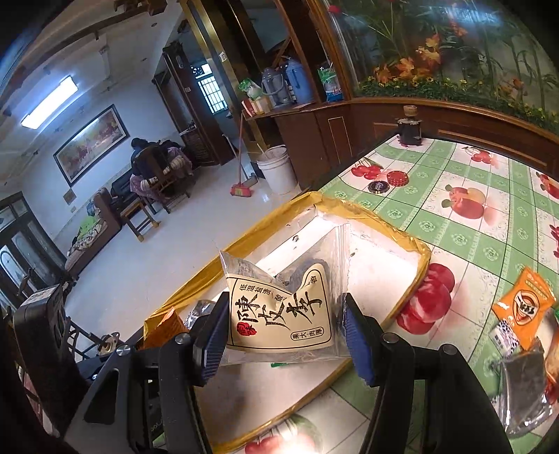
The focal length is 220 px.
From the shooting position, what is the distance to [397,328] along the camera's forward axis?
169 mm

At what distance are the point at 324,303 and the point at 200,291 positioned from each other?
0.686 feet

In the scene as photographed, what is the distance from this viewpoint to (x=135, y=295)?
1.661m

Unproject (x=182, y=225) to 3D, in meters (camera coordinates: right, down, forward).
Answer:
(-1.196, -0.174, 2.315)

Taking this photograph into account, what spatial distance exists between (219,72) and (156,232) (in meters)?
2.089

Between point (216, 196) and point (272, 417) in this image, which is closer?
point (272, 417)

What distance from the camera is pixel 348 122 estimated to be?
1202 mm

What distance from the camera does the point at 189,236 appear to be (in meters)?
2.069

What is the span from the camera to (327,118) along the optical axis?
1216 mm

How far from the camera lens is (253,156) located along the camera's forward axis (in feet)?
7.518

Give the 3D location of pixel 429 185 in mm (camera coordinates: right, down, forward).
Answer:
(238, -91, 291)

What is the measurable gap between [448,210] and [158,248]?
8.260ft

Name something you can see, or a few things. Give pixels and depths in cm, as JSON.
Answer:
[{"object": "tray", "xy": [372, 262], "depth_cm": 23.0}, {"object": "cream label", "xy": [280, 314], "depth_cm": 9.0}, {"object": "dark jar", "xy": [411, 127], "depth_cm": 38.1}]

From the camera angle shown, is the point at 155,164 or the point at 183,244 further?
the point at 155,164

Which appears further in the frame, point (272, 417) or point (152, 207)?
point (152, 207)

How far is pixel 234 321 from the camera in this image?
0.094 metres

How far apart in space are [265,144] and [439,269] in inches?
81.49

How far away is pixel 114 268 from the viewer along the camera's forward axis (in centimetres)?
224.7
